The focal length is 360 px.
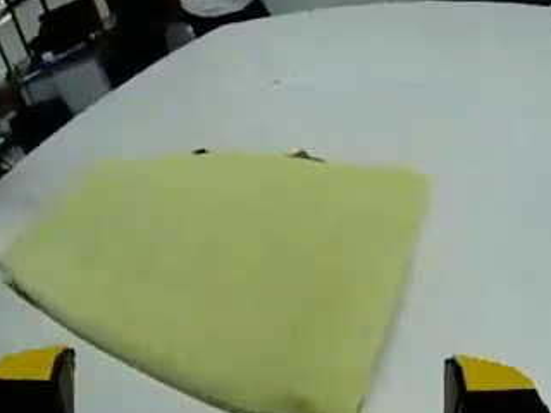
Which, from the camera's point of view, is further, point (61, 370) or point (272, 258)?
point (272, 258)

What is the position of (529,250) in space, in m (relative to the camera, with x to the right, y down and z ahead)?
(0.166, 0.030, 0.195)

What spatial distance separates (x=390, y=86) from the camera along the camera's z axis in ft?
1.40

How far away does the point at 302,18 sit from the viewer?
91.3 cm

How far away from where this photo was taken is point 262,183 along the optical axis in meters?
0.31

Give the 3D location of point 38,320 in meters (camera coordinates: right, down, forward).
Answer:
(-0.194, 0.098, 0.245)

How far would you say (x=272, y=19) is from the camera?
99.4 centimetres

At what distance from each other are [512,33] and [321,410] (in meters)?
0.69

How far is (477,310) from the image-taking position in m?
0.18

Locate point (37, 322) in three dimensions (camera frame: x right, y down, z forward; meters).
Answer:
(-0.196, 0.100, 0.245)

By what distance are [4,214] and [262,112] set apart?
0.40 meters

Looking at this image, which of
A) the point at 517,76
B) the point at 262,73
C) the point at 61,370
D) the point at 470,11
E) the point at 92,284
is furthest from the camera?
the point at 470,11

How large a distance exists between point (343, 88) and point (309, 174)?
202 mm

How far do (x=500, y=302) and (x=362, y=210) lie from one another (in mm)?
119

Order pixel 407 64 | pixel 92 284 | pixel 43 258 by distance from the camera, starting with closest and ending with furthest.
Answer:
pixel 92 284, pixel 43 258, pixel 407 64

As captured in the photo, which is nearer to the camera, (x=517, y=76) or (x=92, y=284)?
(x=92, y=284)

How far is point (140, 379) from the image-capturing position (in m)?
0.19

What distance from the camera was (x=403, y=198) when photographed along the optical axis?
258 millimetres

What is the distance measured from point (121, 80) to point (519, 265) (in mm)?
2336

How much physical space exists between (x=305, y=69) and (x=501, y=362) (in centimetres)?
49.5

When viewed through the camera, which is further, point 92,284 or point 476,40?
point 476,40

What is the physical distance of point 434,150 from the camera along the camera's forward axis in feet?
0.99

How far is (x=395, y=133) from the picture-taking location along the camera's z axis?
33.9 centimetres
